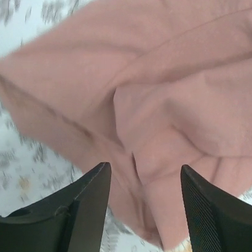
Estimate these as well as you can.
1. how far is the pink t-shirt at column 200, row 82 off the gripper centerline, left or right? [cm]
Looks like 4.7 cm to the right.
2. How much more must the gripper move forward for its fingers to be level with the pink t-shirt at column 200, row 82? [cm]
8.6 cm from the fingertips.
